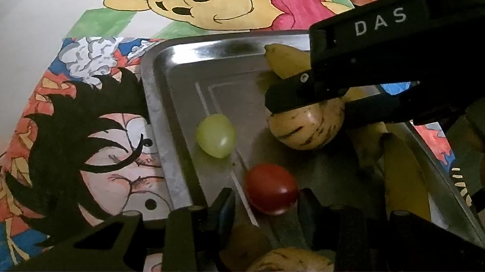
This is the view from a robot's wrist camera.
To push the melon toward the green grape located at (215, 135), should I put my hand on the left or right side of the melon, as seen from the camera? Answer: Right
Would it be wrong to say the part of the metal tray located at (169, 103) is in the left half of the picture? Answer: No
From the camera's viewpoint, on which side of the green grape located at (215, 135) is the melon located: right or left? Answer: Right
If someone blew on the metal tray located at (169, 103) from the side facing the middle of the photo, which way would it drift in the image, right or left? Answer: Left
